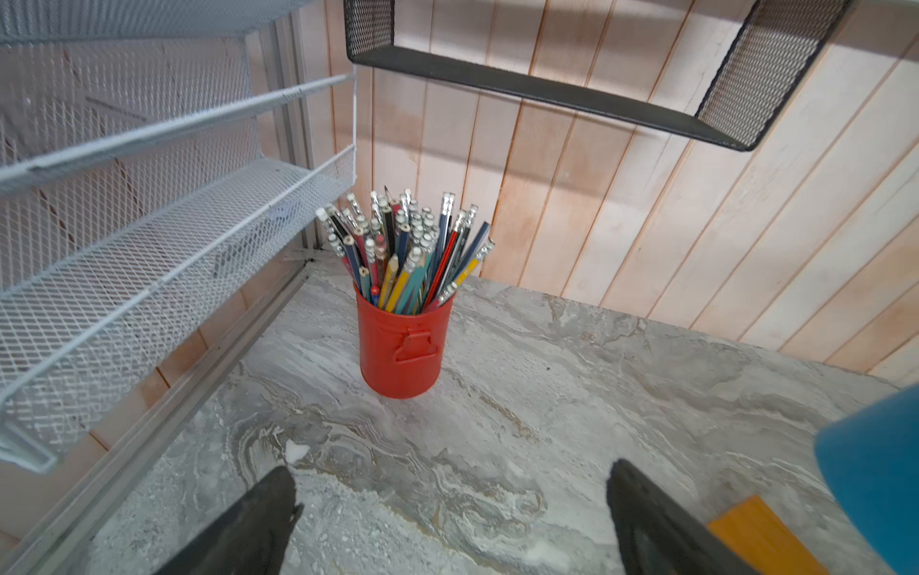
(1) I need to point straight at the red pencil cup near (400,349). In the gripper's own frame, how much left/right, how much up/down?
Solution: 40 mm left, 76 mm down
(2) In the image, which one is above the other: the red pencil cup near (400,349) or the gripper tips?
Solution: the red pencil cup near (400,349)
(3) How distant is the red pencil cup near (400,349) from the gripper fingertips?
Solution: 191 mm
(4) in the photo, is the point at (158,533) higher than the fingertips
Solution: no
